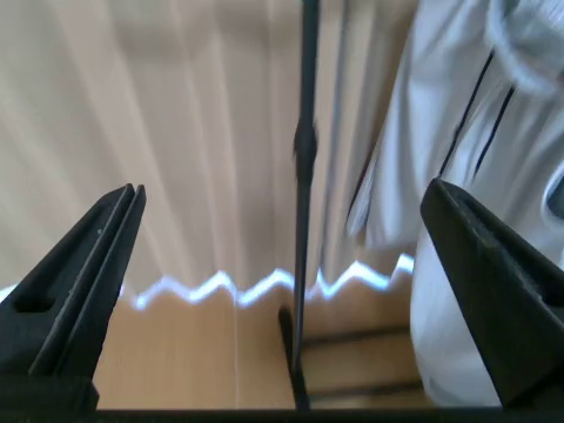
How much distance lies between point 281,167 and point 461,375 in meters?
0.57

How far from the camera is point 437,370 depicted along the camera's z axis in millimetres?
755

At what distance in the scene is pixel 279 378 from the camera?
1.10 metres

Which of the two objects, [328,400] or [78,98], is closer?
[78,98]

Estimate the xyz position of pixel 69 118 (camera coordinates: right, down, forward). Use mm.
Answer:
(-434, -191, 748)

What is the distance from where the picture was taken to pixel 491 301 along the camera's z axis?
0.387 feet

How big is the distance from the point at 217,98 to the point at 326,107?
0.21 meters

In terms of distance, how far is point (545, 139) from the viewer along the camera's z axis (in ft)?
1.41

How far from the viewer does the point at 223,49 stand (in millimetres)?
667

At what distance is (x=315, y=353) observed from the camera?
1150mm

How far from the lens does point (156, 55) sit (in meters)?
0.68

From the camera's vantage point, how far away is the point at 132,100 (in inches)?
27.77

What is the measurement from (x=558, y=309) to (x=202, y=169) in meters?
0.88

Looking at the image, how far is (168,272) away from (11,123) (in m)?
0.64

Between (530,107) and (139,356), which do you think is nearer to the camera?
(530,107)

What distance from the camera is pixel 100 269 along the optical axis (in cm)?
10.7

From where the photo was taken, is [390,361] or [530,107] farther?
[390,361]

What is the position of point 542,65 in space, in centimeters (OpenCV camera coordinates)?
(29.1, -16.5, 45.1)

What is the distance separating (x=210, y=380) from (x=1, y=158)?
31.42 inches

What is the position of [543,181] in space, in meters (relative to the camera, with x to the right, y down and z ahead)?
(0.281, -0.032, 0.433)

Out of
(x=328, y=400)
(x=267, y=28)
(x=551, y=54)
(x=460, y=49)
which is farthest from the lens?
(x=328, y=400)

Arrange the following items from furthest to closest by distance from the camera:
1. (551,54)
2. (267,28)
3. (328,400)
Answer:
(328,400) → (267,28) → (551,54)

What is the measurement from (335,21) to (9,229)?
0.98 metres
